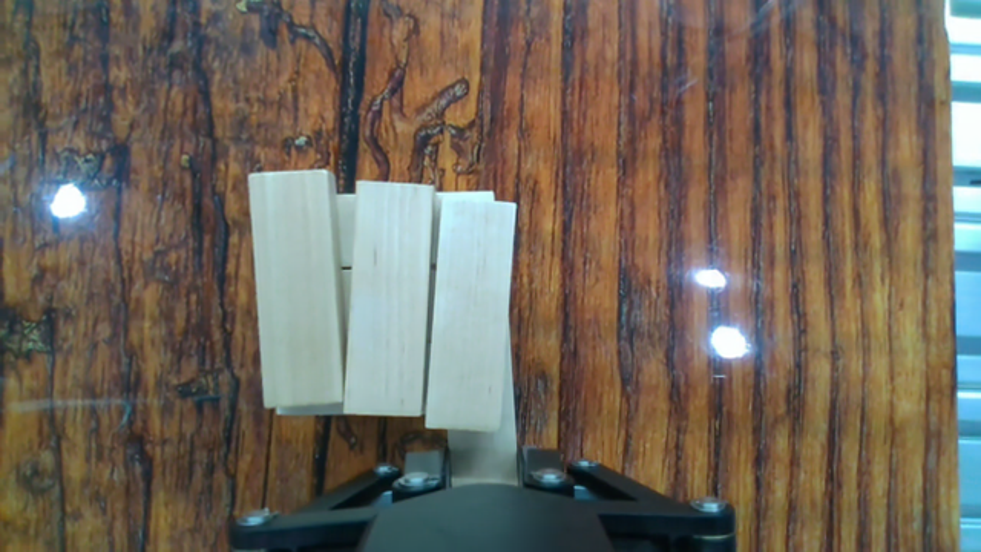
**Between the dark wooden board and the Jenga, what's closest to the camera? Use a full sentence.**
Between the dark wooden board and the Jenga, the one that comes first in depth is the Jenga.

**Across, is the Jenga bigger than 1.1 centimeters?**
Yes.

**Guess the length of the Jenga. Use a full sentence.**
The longest side of the Jenga is approximately 7.5 centimeters.

